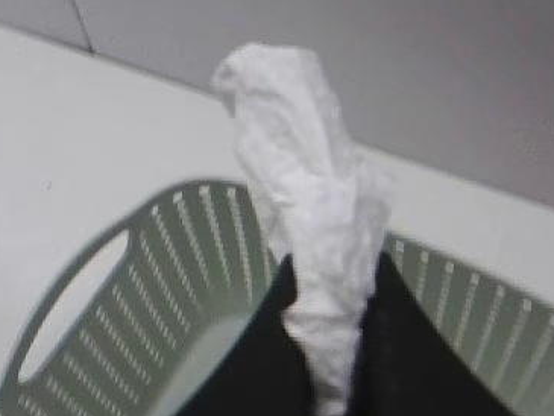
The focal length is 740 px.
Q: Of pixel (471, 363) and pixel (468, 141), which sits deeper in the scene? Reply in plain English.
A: Pixel (468, 141), I'd say.
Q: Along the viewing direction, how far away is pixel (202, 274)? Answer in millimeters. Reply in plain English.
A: 359 mm, roughly.
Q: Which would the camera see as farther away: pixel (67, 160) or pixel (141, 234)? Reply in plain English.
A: Pixel (67, 160) is further.
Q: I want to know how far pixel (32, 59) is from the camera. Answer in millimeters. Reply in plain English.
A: Close to 514 mm.
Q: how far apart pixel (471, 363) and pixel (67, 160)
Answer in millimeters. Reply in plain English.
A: Around 266 mm.
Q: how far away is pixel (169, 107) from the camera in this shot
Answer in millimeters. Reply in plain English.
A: That's 475 mm.
